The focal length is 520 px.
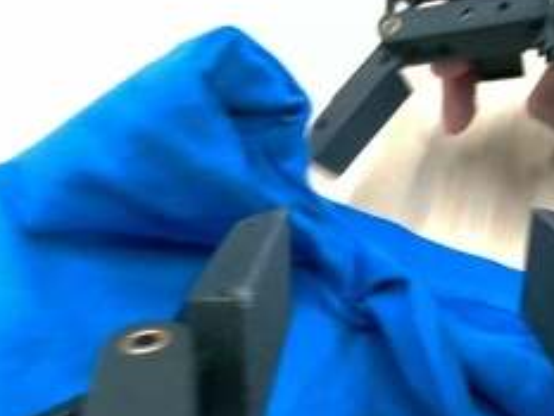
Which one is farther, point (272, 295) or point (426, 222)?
point (426, 222)

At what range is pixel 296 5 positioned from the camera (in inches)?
10.33

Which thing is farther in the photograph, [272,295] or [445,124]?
[445,124]

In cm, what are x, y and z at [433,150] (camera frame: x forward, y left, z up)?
(20.4, -6.4, 2.3)

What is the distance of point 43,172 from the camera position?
0.470ft

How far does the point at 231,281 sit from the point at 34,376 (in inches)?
2.63

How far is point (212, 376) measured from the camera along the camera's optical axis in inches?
2.76

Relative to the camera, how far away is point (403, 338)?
135 mm

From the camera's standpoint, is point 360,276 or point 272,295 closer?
point 272,295

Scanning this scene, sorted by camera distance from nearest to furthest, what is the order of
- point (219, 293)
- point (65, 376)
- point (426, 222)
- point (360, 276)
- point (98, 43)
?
1. point (219, 293)
2. point (65, 376)
3. point (360, 276)
4. point (426, 222)
5. point (98, 43)

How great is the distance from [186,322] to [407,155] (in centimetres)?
15.1

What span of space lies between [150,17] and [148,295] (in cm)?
14.6

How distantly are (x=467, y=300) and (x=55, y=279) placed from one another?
0.388 ft

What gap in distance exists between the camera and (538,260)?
0.089 m

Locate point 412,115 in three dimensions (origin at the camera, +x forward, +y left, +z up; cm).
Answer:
(21.7, -5.9, 4.0)

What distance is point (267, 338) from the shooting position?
0.078 metres

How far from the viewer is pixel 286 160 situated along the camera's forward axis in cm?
15.6

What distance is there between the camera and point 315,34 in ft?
0.814

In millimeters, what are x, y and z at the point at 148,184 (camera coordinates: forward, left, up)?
(140, 32, 6)

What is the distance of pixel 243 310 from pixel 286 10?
0.723 feet

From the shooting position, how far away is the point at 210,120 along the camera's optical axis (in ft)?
0.449

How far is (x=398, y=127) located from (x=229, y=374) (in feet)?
0.532

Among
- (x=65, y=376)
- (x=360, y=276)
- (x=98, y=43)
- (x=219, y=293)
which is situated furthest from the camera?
(x=98, y=43)
